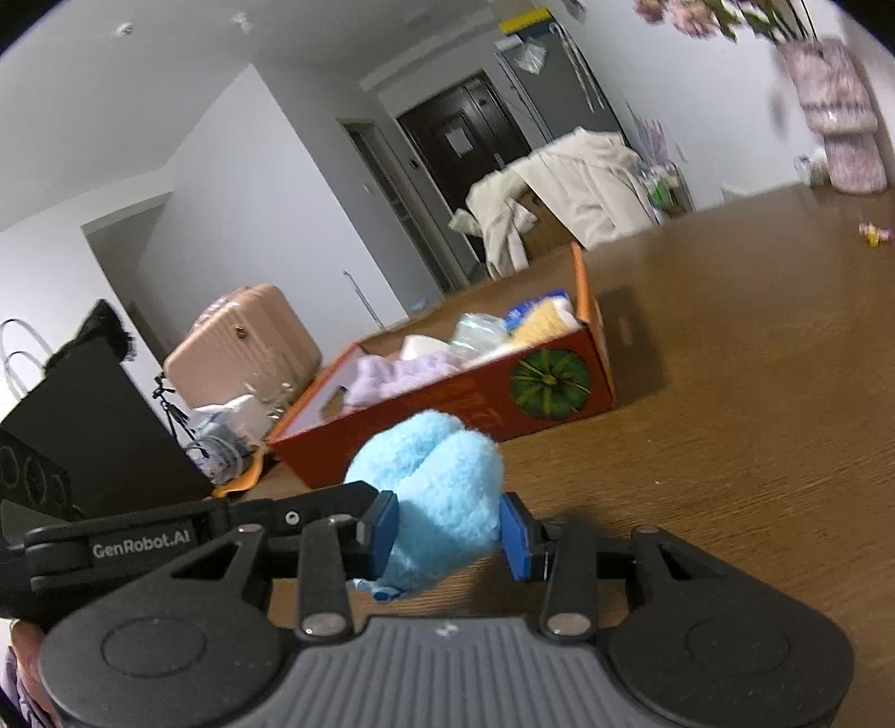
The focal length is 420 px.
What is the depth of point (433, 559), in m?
0.133
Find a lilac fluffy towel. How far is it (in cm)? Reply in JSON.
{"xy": [380, 380], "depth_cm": 36.2}
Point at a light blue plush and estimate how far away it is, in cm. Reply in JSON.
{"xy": [442, 471], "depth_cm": 14.3}
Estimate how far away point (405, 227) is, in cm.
353.7
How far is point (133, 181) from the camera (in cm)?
235.2
